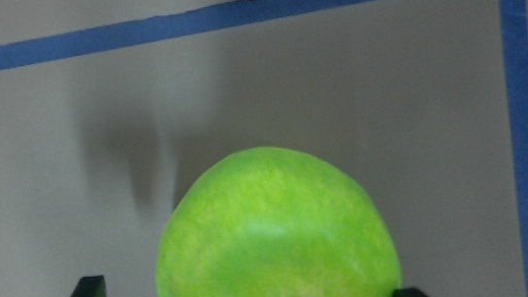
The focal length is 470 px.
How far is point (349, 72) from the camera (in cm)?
18.4
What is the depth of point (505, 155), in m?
0.184
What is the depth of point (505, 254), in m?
0.190
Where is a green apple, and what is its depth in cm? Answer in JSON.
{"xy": [278, 261], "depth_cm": 13.0}
